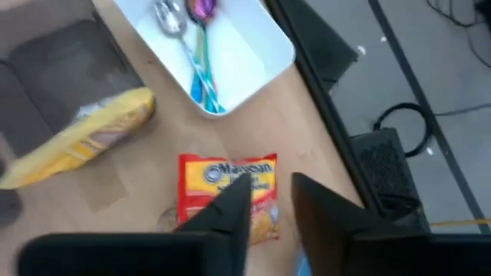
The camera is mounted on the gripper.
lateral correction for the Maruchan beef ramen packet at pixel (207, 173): Left.
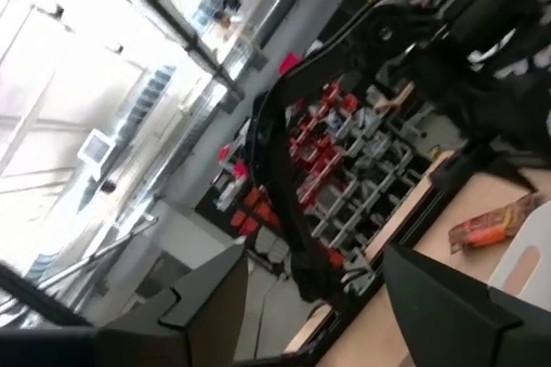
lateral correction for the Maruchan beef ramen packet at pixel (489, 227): Right.
